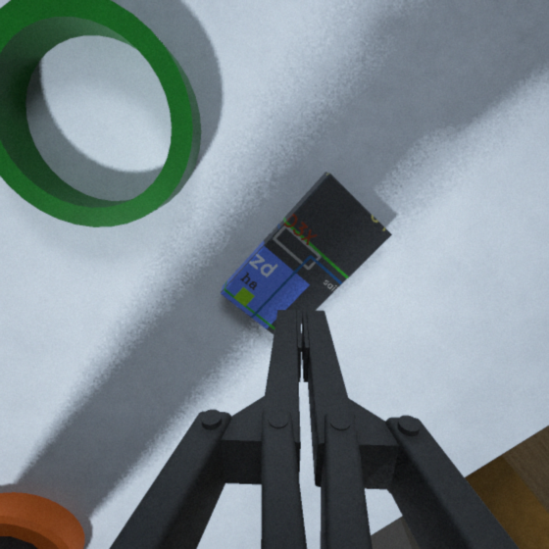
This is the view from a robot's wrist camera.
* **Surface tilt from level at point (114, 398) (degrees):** 0
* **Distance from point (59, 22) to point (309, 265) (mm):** 154
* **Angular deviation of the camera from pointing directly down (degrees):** 20
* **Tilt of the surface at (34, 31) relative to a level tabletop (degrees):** 90
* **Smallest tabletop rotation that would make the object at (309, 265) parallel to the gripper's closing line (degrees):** 48
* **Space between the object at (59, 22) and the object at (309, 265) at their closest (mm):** 51
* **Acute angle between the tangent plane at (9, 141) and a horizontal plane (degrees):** 90
